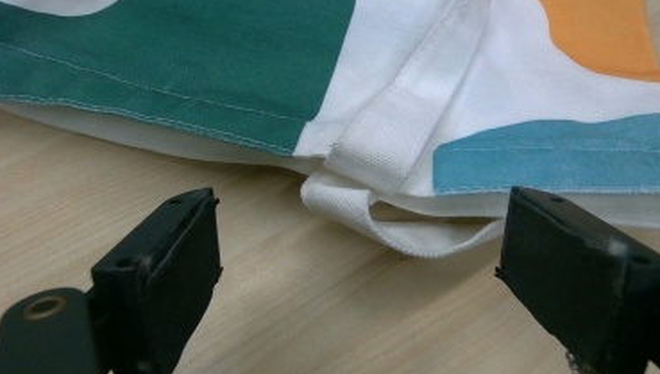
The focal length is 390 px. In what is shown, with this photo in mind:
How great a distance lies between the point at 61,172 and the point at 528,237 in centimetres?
16.3

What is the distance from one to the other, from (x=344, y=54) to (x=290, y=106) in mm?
35

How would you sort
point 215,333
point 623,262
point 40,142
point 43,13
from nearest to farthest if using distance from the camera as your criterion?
1. point 623,262
2. point 215,333
3. point 40,142
4. point 43,13

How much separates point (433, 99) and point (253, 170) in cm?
7.7

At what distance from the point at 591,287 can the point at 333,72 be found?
0.405 feet

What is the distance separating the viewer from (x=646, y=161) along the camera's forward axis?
0.14m

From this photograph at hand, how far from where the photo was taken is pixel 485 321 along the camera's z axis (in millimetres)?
135

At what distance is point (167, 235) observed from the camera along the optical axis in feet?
0.25

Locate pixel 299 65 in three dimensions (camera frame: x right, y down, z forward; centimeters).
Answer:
(-1.3, -5.1, 16.3)

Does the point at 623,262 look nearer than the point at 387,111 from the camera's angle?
Yes

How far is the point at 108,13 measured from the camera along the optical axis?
6.94 inches

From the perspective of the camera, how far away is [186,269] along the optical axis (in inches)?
3.14

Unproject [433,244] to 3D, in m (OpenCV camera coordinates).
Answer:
(0.038, 0.021, 0.142)

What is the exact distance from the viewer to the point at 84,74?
0.539ft

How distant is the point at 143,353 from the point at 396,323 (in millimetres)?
87

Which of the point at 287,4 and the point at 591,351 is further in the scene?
the point at 287,4

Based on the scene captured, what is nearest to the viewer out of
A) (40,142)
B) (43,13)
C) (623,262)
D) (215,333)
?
(623,262)

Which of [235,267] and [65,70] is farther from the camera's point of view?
[65,70]

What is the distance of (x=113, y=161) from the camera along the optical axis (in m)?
0.15

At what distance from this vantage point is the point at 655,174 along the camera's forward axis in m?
0.13

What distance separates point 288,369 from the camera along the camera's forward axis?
124 millimetres

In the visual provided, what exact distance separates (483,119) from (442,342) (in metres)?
0.09

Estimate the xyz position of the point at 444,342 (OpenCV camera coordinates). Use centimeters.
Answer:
(3.8, 5.2, 13.1)
